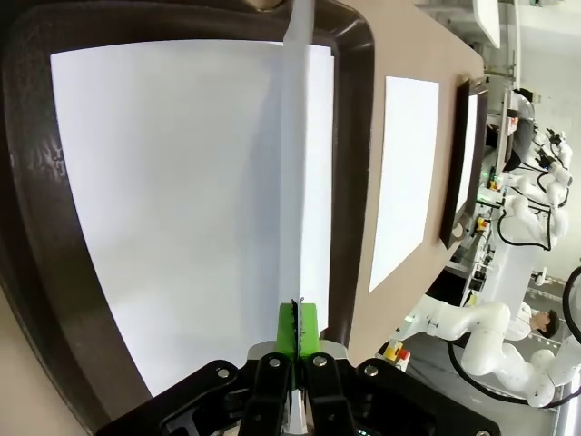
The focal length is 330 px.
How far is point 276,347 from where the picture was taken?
0.380ft

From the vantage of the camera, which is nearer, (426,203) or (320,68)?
(320,68)

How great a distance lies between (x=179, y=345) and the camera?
0.205m

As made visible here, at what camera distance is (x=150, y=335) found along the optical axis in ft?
0.604

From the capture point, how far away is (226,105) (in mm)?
187

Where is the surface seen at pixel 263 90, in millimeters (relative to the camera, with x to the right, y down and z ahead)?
(-17, -86, 205)

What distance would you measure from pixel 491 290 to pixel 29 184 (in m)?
2.682

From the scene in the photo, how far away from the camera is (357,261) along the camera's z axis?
331 mm

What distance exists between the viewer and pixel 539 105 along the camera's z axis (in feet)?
12.115

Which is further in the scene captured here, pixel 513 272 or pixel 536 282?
pixel 536 282

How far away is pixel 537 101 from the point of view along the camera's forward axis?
3677 mm

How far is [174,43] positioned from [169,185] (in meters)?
0.078

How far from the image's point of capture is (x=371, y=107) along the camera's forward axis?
0.273 metres

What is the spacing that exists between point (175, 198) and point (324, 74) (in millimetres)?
157

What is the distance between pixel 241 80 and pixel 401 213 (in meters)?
0.354

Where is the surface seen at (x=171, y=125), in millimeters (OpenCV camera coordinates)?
(-63, -51, 163)

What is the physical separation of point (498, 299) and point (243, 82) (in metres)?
2.604

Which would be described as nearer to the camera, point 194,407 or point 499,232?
point 194,407

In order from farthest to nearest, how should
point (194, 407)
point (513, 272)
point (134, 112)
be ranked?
point (513, 272) > point (134, 112) > point (194, 407)

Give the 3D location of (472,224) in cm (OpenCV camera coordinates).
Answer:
(137.2, 2.7, 220.2)

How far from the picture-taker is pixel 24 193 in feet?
0.364

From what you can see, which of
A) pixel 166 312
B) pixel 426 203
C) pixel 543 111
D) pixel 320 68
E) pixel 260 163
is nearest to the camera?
pixel 166 312

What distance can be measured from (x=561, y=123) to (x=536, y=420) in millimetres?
4139
